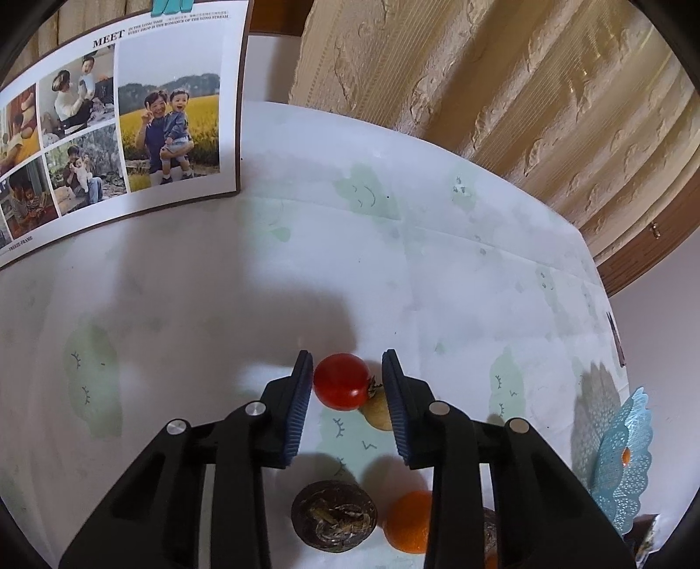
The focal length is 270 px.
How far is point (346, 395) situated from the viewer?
116 mm

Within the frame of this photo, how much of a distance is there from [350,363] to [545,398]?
0.194 meters

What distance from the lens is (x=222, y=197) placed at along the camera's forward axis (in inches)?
6.76

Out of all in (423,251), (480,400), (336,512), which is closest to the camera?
(336,512)

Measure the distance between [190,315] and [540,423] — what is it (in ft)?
0.887

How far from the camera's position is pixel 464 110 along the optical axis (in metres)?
0.390

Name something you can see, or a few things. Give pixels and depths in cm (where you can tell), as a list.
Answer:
- photo sheet [117, 131]
- red tomato [342, 381]: 11.7 cm
- bench [437, 272]: 19.8 cm

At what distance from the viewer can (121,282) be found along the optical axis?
122 mm

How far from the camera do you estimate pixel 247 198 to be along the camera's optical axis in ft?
0.583

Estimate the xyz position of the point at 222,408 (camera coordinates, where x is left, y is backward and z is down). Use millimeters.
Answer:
(62, -114, 59)

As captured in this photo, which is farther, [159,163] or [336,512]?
[159,163]

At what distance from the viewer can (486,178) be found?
10.93 inches

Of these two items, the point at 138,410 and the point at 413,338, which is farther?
the point at 413,338

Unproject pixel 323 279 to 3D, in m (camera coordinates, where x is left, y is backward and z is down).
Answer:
(0.015, -0.166, -0.006)

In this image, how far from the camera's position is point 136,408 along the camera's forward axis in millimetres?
97

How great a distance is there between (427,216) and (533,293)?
5.51 inches

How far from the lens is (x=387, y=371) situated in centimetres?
10.5

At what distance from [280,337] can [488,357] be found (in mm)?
147
